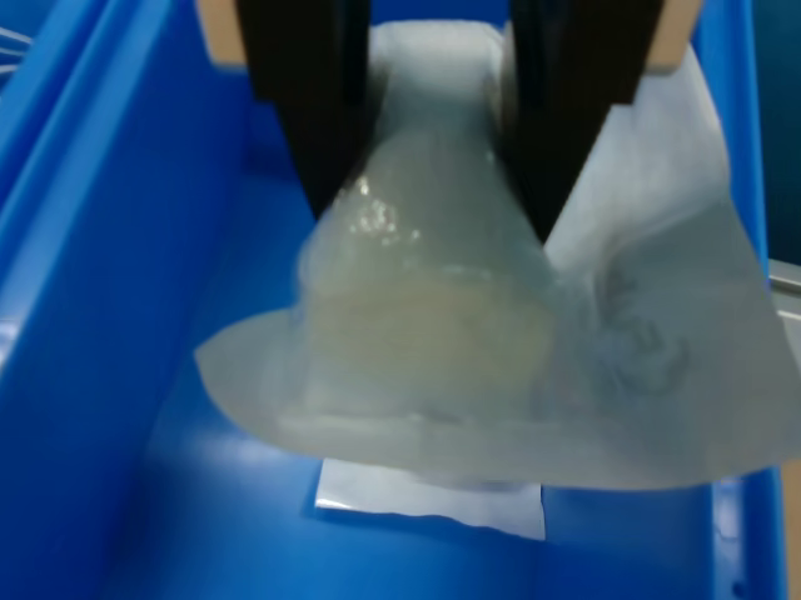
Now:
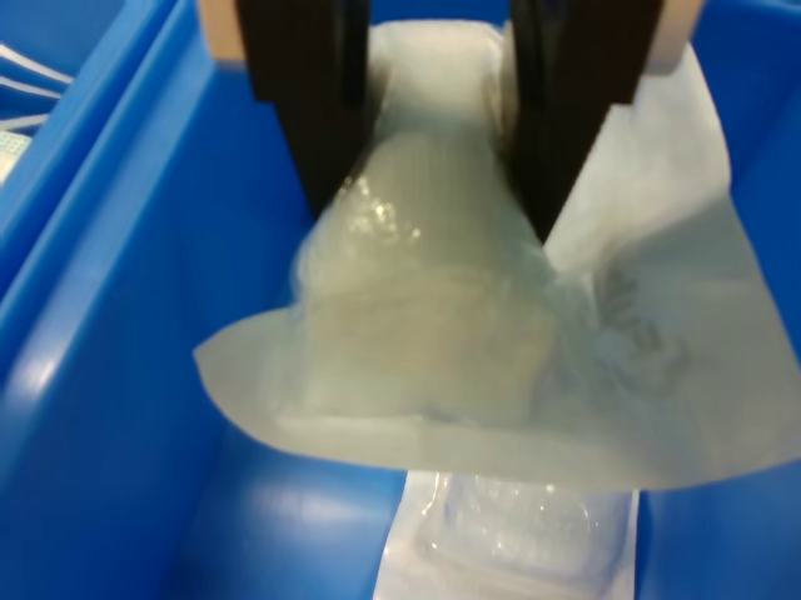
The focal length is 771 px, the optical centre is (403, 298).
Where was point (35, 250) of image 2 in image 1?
[15, 184]
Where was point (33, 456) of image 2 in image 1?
[27, 357]
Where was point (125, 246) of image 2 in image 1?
[91, 181]
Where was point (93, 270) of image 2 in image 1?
[65, 201]
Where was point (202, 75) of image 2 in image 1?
[148, 29]
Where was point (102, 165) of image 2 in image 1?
[66, 110]
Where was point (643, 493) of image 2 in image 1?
hidden
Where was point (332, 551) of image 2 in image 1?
[281, 456]
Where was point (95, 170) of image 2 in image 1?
[61, 115]
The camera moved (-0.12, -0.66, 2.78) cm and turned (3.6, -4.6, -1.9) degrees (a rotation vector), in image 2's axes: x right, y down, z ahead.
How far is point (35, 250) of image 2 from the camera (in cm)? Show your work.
Same point in image 1: (15, 184)
Lens distortion: small
Corrected for the turn = (15, 184) rotated by (-3.6, 4.6, 1.9) degrees = (95, 225)
Disparity in x = 95 − 35 = 60 px
Pixels from centre = 95 − 403 = -308 px
Depth = (focal length × move right − pixels from centre × move ahead) / disparity = (771 × (-0.12) − (-308) × 2.78) / 60 = (-92.52 − (-856.24)) / 60 = 763.72 / 60 = 12.7 cm
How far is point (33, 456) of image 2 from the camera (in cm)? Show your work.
Same point in image 1: (27, 357)
Lens distortion: small
Corrected for the turn = (27, 357) rotated by (-3.6, 4.6, 1.9) degrees = (96, 392)
Disparity in y = 392 − 456 = -64 px
Pixels from centre = 392 − 298 = 94 px
Depth = (focal length × move down − pixels from centre × move ahead) / disparity = (771 × (-0.66) − 94 × 2.78) / (-64) = (-508.86 − 261.32) / (-64) = -770.18 / (-64) = 12.0 cm
